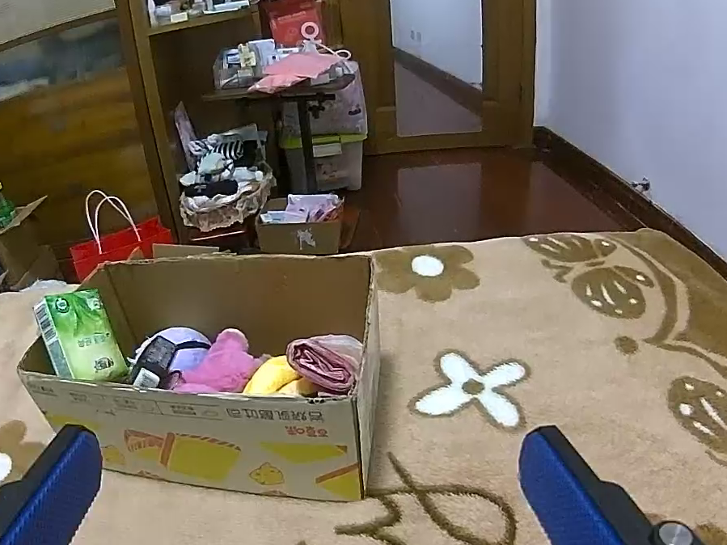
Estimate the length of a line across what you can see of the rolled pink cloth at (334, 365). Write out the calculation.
Actual size: about 4.3 cm
Edge pixels: (290, 365), (362, 365)
Size in the image = 362 - 290 = 72 px
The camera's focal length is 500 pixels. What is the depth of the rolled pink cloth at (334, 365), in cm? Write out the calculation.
Distance from the camera = focal length * actual size / size in the image = 500 * 4.3 / 72 = 29.9 cm
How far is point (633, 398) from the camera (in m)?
0.337
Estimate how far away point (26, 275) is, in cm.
120.6
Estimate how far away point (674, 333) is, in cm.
39.6
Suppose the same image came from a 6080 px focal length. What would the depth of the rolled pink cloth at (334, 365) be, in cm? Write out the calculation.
Distance from the camera = focal length * actual size / size in the image = 6080 * 4.3 / 72 = 363.1 cm
